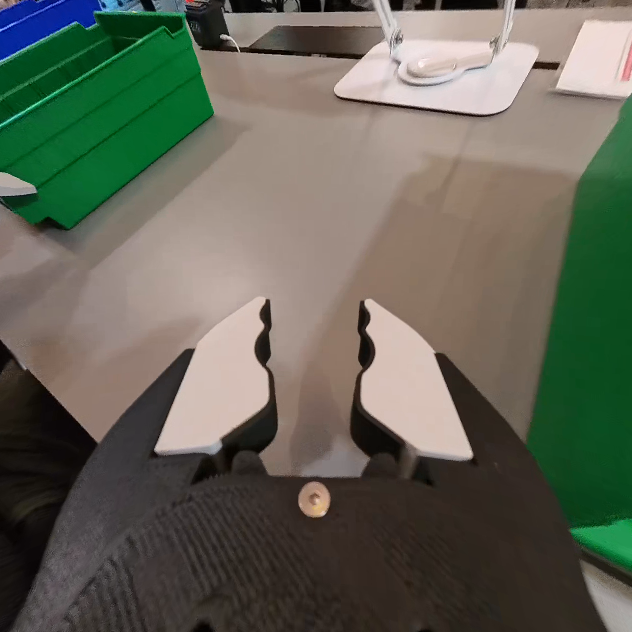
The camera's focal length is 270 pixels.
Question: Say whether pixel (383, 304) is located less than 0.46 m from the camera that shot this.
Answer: yes

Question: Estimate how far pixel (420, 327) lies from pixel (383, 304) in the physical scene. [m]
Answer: 0.033 m

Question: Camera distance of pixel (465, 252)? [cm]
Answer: 22.1 cm

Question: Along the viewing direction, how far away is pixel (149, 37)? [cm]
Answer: 29.4 cm

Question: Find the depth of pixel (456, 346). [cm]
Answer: 18.6 cm

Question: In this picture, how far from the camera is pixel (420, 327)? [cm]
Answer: 19.7 cm

